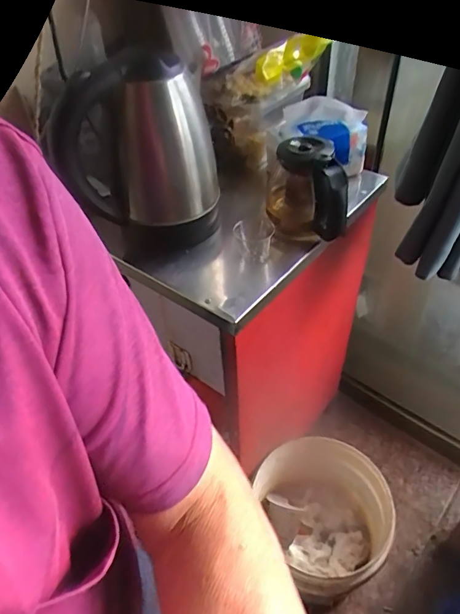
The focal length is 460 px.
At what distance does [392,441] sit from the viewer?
124.4 cm

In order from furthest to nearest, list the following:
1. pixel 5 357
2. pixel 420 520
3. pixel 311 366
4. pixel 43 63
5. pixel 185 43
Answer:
1. pixel 420 520
2. pixel 311 366
3. pixel 185 43
4. pixel 43 63
5. pixel 5 357

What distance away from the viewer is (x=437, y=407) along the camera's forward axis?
1.45 metres

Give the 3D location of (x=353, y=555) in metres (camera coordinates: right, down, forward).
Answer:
(0.253, 0.511, 0.946)

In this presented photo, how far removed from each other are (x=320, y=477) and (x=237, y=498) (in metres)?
0.78

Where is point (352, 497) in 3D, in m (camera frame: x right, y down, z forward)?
(0.260, 0.403, 0.975)

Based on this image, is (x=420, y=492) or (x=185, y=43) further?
(x=420, y=492)

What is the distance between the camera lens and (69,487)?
25.2 centimetres

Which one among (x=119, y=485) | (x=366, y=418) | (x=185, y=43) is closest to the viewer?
(x=119, y=485)

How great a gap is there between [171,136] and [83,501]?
475mm

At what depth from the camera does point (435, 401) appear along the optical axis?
1.44 m

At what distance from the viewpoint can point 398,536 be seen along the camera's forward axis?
3.434 ft

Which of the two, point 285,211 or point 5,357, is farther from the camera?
point 285,211

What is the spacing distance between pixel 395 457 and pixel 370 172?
74.3 centimetres

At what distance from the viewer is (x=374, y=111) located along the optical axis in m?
0.93

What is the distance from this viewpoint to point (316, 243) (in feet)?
2.23

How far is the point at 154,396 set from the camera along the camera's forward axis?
27.4 cm

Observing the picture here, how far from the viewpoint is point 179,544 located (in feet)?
0.96

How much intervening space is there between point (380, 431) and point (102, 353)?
1.18 meters

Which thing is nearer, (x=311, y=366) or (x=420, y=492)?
(x=311, y=366)

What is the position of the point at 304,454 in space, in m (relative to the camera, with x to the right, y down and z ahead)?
(0.166, 0.328, 1.025)

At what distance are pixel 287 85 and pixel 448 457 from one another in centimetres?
96.3

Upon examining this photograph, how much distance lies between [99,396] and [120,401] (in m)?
0.01
